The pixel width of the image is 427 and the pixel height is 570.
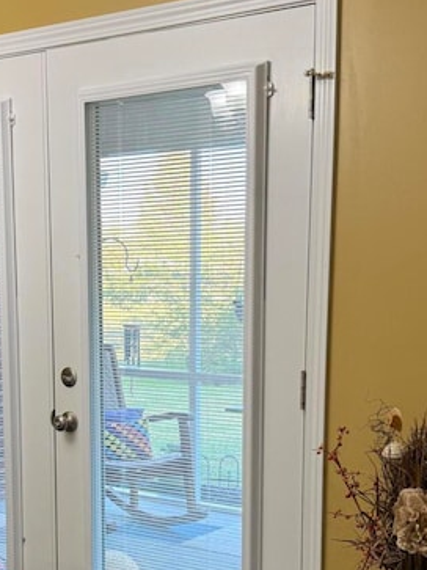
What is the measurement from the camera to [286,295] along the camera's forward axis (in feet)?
8.43

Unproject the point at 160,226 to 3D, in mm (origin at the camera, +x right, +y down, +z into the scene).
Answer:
(-154, -162, 2761)

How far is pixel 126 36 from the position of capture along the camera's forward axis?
2.82 meters

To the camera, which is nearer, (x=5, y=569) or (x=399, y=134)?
(x=399, y=134)

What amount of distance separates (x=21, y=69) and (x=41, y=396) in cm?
102

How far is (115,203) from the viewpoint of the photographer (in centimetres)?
285

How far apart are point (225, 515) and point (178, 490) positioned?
17 centimetres

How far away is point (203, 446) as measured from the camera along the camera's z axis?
8.83ft

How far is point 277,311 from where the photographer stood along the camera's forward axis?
259cm

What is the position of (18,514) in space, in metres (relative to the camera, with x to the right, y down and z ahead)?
(-0.65, 0.76, 3.05)

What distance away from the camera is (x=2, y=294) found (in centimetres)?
308

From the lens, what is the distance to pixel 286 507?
256 centimetres

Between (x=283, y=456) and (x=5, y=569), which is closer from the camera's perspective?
(x=283, y=456)

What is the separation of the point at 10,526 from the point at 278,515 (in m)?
1.01

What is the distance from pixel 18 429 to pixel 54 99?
1.05m

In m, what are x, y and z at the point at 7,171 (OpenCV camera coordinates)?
(-0.66, -0.36, 3.07)

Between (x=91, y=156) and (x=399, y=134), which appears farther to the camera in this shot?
(x=91, y=156)

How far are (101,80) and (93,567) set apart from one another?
1481mm

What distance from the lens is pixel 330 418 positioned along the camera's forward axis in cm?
251

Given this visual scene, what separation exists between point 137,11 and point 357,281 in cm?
101

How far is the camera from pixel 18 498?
10.0 ft
